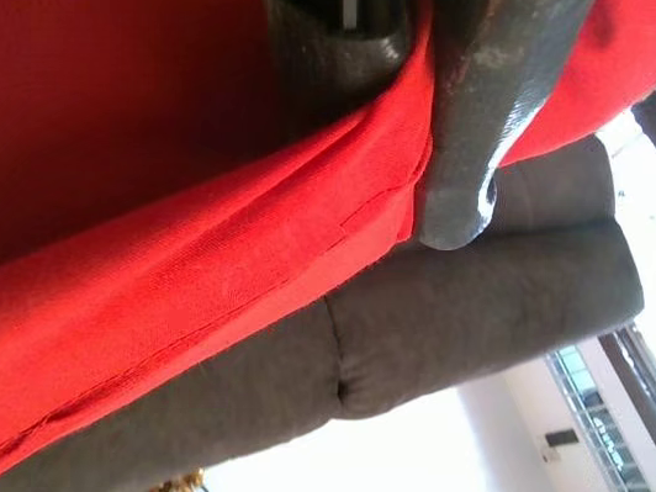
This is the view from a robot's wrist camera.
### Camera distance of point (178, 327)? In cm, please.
roughly 6.3 cm

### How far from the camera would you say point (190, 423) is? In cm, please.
roughly 61.0 cm

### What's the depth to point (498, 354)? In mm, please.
roughly 837 mm

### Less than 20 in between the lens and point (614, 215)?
no

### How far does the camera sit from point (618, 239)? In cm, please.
roughly 95.3 cm

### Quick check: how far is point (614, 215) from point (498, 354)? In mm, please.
roughly 454 mm

